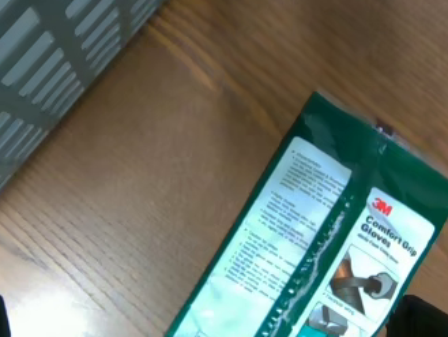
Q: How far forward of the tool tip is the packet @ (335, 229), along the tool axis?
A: 0.202 m or so.
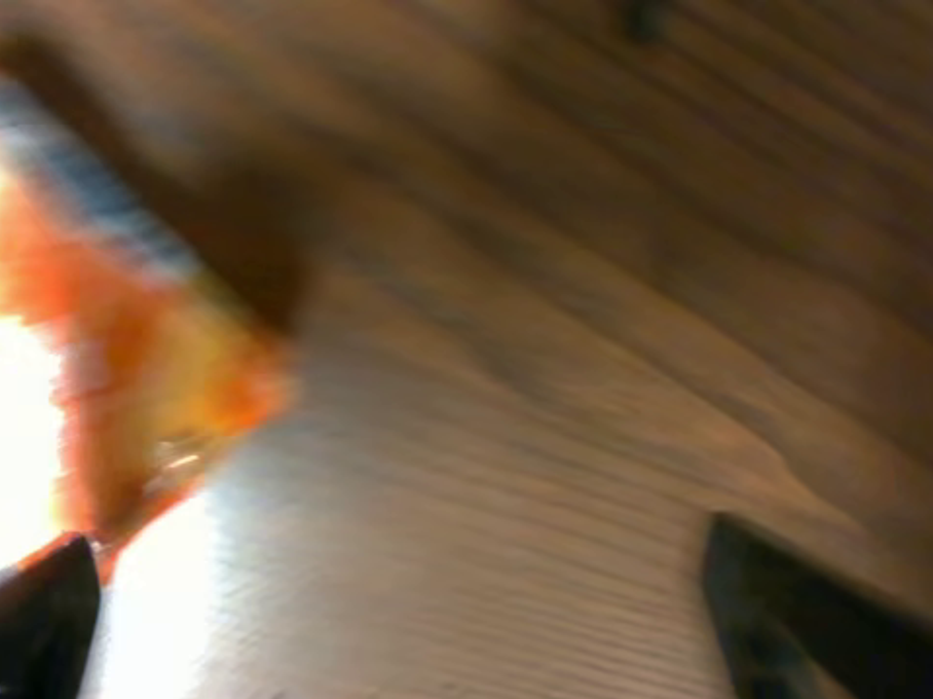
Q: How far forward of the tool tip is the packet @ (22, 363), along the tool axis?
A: 0.010 m or so.
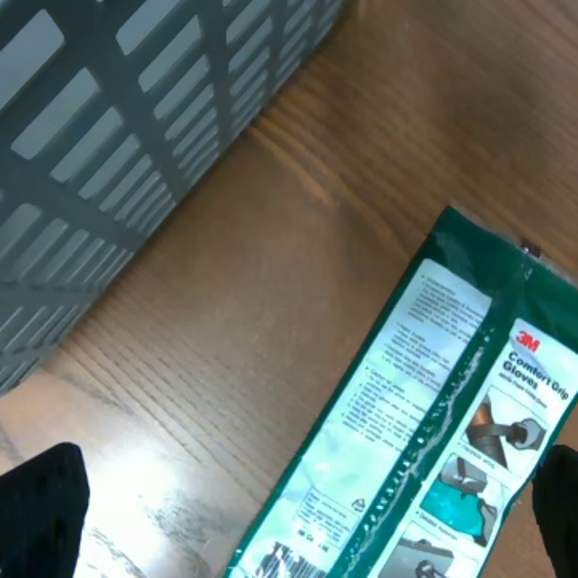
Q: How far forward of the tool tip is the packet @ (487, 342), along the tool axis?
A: 0.212 m or so.
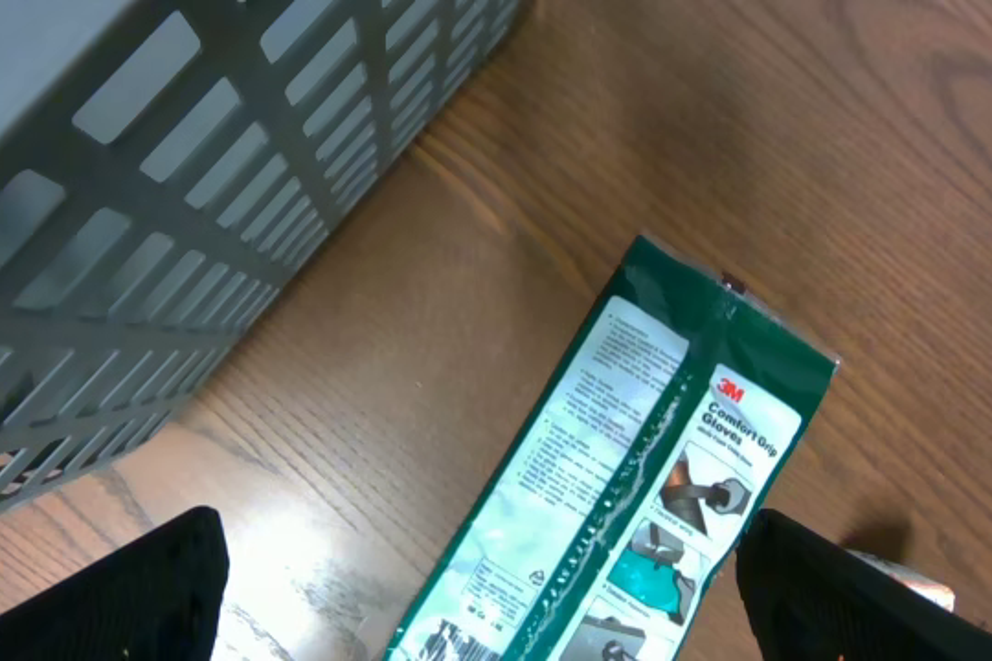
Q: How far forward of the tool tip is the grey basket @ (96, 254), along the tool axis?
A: 0.051 m or so.
